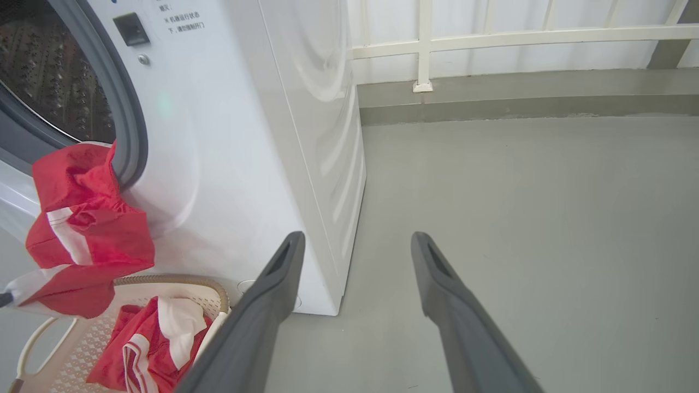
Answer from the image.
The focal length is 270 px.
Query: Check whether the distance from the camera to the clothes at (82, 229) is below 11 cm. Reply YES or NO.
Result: NO
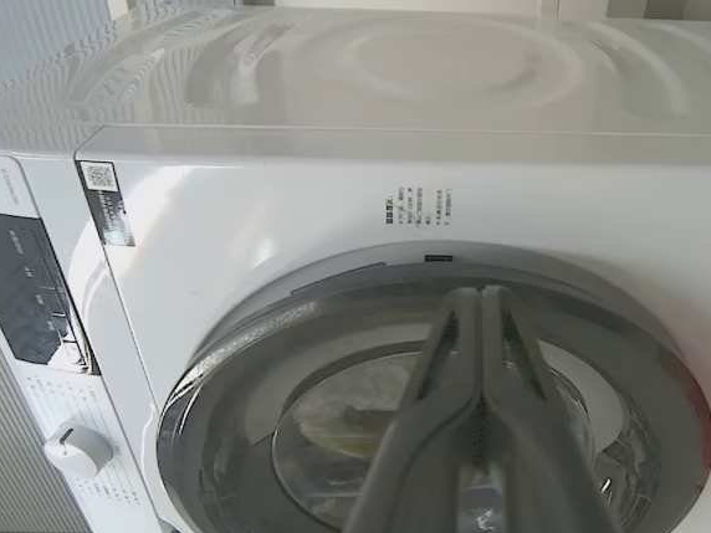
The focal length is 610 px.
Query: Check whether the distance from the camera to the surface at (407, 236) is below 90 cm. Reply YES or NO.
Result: YES
